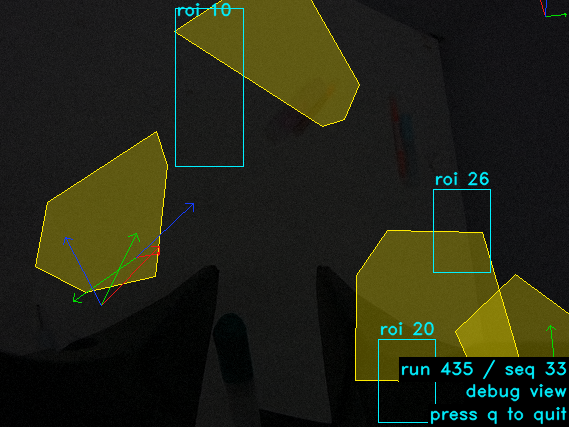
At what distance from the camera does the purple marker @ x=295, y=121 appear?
Close to 16.7 in.
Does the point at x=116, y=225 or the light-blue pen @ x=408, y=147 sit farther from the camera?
Probably the light-blue pen @ x=408, y=147.
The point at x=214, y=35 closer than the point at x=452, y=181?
yep
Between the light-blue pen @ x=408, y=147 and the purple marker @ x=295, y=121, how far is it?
Roughly 9.2 in.
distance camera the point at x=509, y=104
Estimated at 25.2 in.
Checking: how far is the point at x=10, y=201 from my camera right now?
Approximately 10.2 in.
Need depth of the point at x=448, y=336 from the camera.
Estimated at 22.8 in.
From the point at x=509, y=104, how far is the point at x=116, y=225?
approx 27.3 in
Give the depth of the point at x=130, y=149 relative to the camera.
Looks like 12.5 in.
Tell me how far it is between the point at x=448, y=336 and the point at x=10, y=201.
approx 24.2 in
